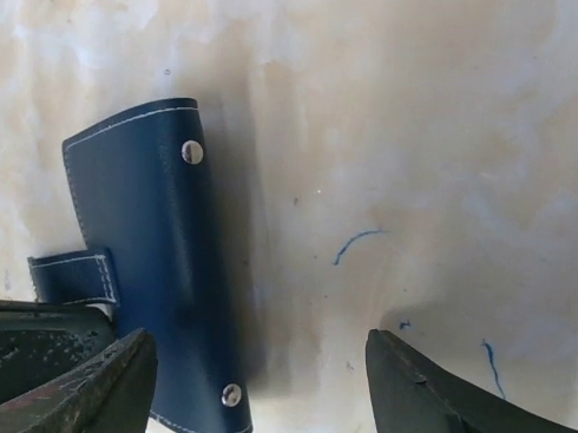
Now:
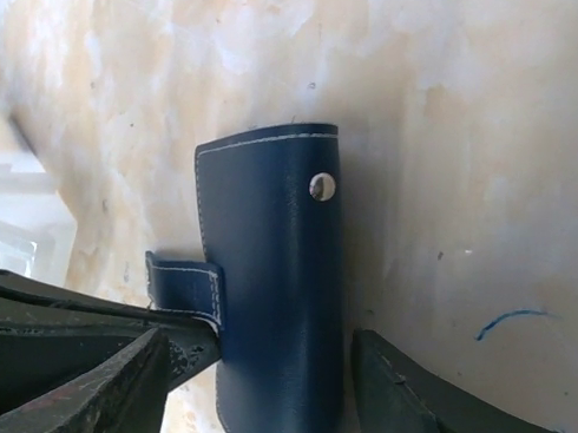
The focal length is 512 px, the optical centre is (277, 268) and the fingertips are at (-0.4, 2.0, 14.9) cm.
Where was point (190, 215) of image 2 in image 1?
[66, 210]
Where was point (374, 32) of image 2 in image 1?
[213, 21]
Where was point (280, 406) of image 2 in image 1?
[184, 357]
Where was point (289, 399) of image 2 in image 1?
[192, 350]
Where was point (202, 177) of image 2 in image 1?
[73, 169]
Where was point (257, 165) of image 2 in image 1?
[129, 143]
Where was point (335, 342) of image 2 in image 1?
[221, 293]
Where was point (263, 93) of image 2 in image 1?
[122, 85]
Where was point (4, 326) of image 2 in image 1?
out of view
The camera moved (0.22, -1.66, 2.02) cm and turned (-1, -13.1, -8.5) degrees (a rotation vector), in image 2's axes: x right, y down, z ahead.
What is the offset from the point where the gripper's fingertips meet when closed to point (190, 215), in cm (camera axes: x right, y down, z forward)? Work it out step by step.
Match in image 1: (66, 210)
Lens distortion: small
With the camera's turn undone = (66, 210) rotated by (1, 13.1, 8.5) degrees = (203, 184)
Shift in y = 184 - 215 = -31 px
Pixels from centre = 184 - 268 = -84 px
Depth = (focal length * move down - pixels from centre * move ahead) / shift = (512 * (-1.66) - (-84) * 2.02) / (-31) = (-849.92 - (-169.68)) / (-31) = -680.24 / (-31) = 21.9 cm
Right of the camera = (x - centre x) * depth / focal length = (190 - 277) * 21.9 / 512 = -3.7 cm
Down from the camera = (y - centre y) * depth / focal length = (215 - 268) * 21.9 / 512 = -2.3 cm
From the fingertips = (right, down, depth) - fingertips = (-3.7, -2.3, 21.9) - (-0.4, 2.0, 14.9) = (-3.3, -4.3, 7.0) cm
If I closed now, would that point be between the fingertips? no
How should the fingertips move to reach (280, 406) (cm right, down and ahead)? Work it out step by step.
Match in image 1: (184, 357)
Lens distortion: small
With the camera's turn undone = (184, 357) rotated by (1, 13.1, 8.5) degrees = (291, 341)
Shift in y = 341 - 406 = -65 px
Pixels from centre = 341 - 268 = 73 px
Depth = (focal length * move down - pixels from centre * move ahead) / shift = (512 * (-1.66) - 73 * 2.02) / (-65) = (-849.92 - 147.46) / (-65) = -997.38 / (-65) = 15.3 cm
Right of the camera = (x - centre x) * depth / focal length = (280 - 277) * 15.3 / 512 = 0.1 cm
Down from the camera = (y - centre y) * depth / focal length = (406 - 268) * 15.3 / 512 = 4.1 cm
From the fingertips = (right, down, depth) - fingertips = (0.1, 4.1, 15.3) - (-0.4, 2.0, 14.9) = (0.5, 2.1, 0.4) cm
If I closed now, would that point be between the fingertips? maybe
